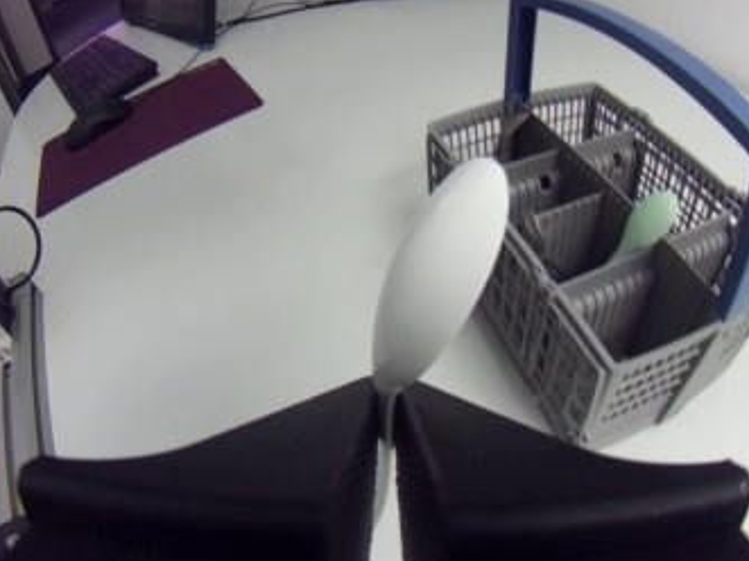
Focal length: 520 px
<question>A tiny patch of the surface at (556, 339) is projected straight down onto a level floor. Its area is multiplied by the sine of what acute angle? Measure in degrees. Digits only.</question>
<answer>0</answer>
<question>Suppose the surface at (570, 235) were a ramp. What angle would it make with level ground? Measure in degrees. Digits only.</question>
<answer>83</answer>
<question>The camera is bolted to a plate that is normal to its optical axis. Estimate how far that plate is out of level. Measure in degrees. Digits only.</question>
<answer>42</answer>
